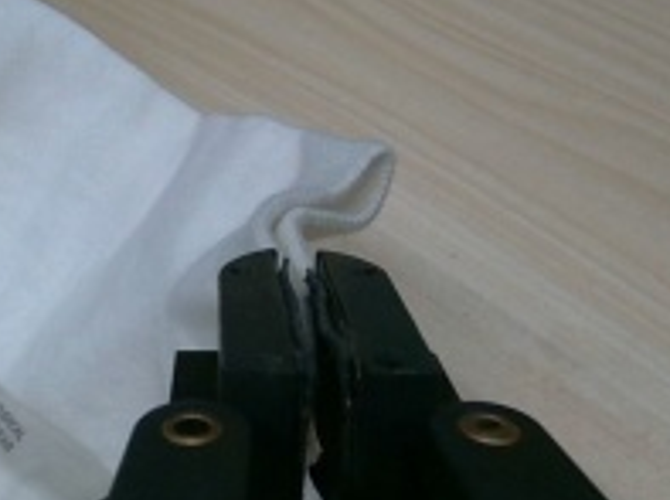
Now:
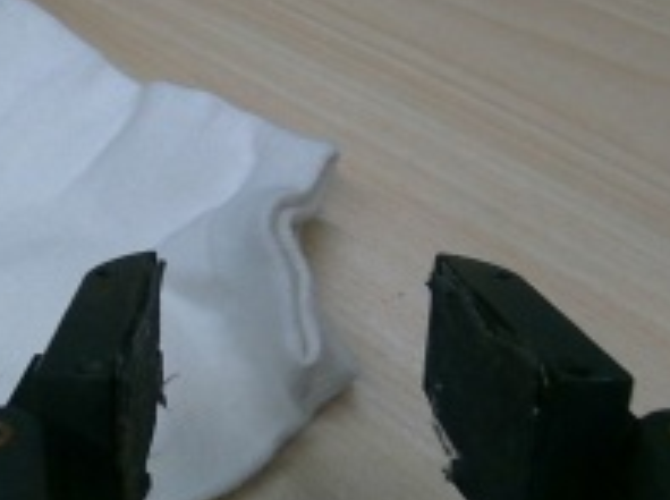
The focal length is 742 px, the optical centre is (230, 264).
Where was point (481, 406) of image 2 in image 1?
on the gripper
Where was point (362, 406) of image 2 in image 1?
out of view
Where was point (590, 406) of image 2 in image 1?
on the gripper
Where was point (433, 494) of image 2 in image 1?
out of view
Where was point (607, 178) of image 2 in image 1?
[654, 317]
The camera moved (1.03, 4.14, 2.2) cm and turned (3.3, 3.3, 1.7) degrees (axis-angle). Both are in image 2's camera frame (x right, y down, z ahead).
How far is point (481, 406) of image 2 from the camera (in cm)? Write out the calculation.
In image 1: it moves with the camera, so can't triangulate
Estimated depth ≈ 7.8 cm
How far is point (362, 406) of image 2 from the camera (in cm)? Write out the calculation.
In image 1: out of view, so can't triangulate
Estimated depth ≈ 14.7 cm
